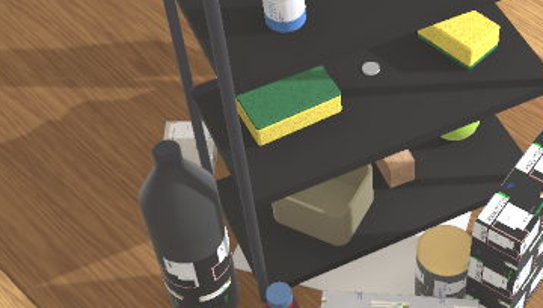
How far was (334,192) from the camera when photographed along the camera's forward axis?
4.748ft

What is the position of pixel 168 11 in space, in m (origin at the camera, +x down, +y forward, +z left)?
(-0.162, 1.213, 0.116)

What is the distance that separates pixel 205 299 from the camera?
1305 mm

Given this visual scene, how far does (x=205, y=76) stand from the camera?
1628 millimetres

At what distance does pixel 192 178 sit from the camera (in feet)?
3.827

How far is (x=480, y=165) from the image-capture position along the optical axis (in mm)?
1457

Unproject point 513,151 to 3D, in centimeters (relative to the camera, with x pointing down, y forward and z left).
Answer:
(-0.3, 146.6, -34.4)

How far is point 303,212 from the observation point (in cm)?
137.3

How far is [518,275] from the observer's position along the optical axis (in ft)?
3.927

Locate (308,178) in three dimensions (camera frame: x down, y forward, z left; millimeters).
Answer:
(29, 1222, -43)

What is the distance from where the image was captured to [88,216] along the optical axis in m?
1.484

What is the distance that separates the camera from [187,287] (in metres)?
1.280

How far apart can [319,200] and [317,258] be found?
0.306 feet
